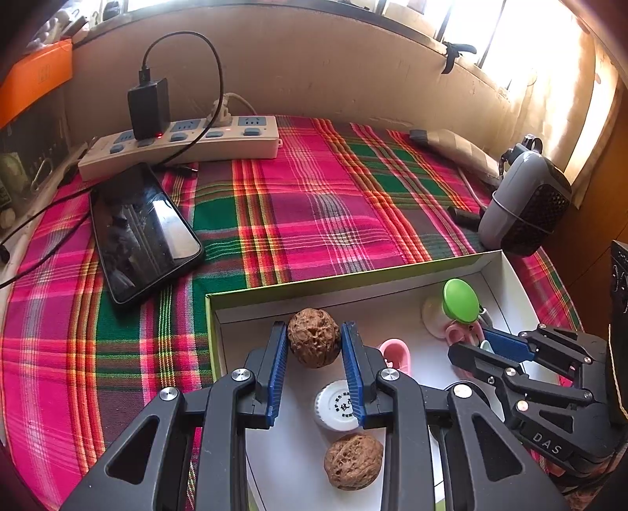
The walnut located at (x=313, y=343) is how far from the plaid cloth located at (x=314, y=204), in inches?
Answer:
Estimated: 5.2 inches.
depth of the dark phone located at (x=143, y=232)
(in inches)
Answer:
That's 5.8 inches.
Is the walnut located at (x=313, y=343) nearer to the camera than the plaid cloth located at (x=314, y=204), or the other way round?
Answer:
Going with the walnut.
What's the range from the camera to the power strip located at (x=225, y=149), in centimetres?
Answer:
It's 22.1 centimetres away.
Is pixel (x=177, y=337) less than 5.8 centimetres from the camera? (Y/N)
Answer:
N
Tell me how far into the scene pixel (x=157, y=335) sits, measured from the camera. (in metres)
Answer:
Its depth is about 0.118 metres.
